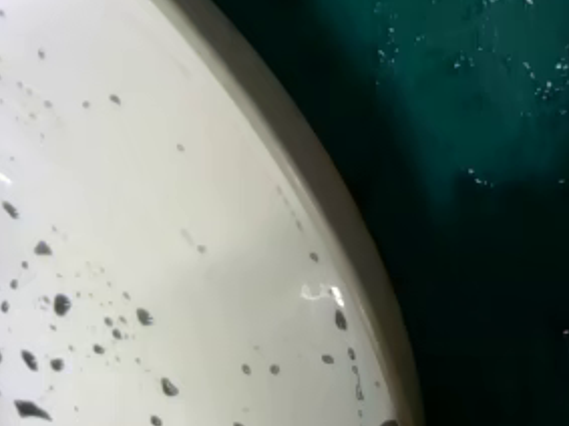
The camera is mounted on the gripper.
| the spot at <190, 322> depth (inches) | 4 |
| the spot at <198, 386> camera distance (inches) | 5 |
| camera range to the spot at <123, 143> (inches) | 4 |
